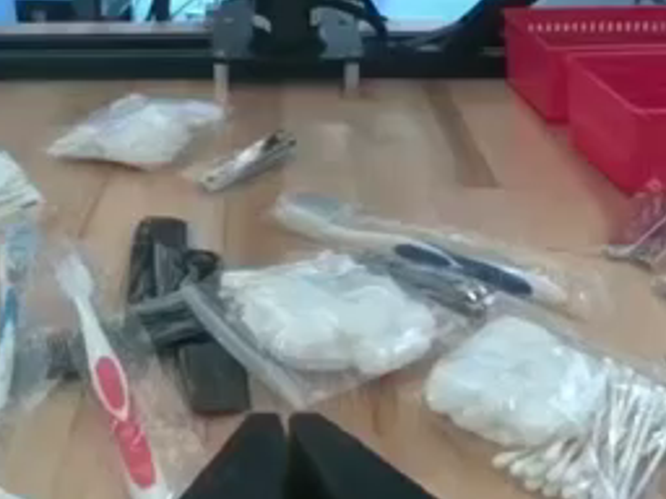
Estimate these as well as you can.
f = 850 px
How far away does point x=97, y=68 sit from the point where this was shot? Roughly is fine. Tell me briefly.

71cm from the camera.

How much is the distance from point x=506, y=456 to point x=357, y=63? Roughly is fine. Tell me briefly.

~45cm

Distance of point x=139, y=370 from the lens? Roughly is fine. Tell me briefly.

Approximately 35cm.

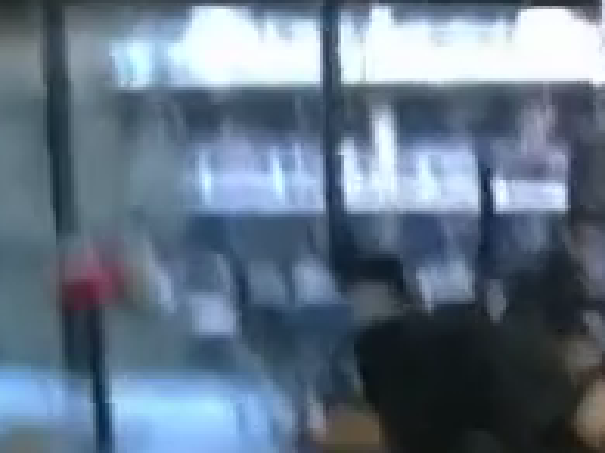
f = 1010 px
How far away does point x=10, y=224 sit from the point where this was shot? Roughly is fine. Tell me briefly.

488cm from the camera.

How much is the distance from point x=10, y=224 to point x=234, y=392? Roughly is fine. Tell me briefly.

~123cm

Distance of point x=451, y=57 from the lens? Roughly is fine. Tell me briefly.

Approximately 415cm.

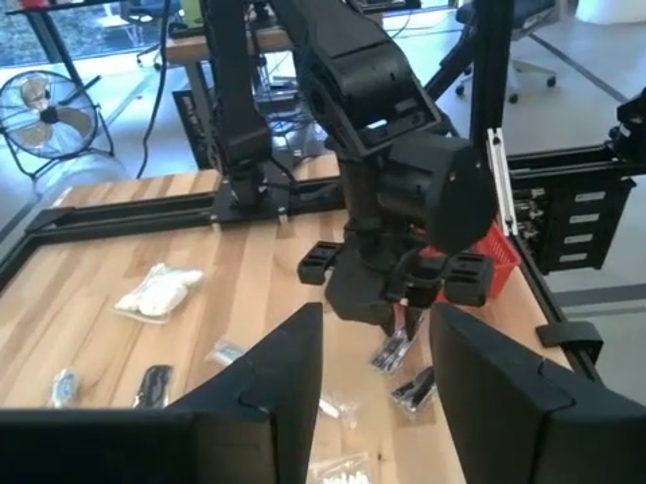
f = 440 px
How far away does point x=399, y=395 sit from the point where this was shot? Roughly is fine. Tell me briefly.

43cm from the camera.

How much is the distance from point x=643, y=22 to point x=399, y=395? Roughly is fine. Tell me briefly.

~513cm

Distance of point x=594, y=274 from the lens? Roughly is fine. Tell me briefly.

Approximately 166cm.

